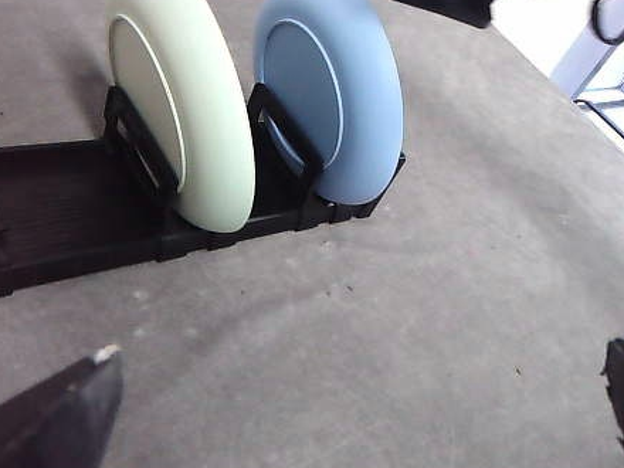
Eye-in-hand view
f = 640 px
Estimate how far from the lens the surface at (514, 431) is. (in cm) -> Roughly 50.9 centimeters.
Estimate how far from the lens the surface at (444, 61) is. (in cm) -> Roughly 91.9 centimeters.
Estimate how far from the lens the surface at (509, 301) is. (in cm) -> Roughly 61.8 centimeters.
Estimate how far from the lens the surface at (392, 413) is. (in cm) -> Roughly 47.4 centimeters.
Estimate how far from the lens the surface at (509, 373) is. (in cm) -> Roughly 55.1 centimeters.
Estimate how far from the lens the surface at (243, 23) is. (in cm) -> Roughly 76.8 centimeters.
